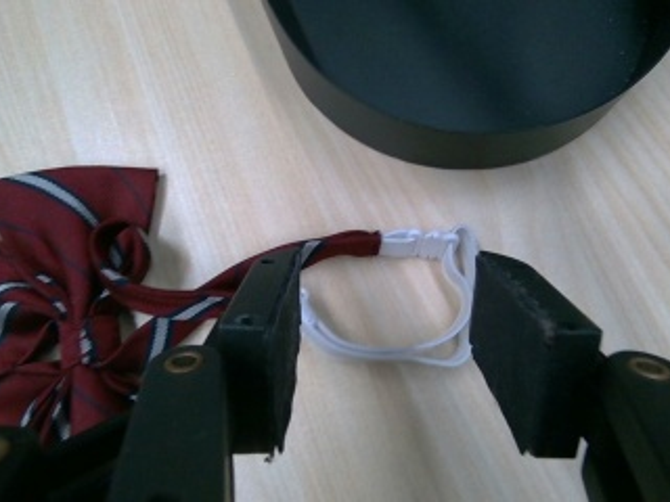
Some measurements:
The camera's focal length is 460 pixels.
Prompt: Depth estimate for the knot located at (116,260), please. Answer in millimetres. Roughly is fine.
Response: Around 163 millimetres.

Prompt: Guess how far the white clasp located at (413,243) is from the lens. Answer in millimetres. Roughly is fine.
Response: Around 165 millimetres.

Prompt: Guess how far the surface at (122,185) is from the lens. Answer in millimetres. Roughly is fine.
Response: Around 171 millimetres.

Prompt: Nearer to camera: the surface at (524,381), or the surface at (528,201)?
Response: The surface at (524,381).

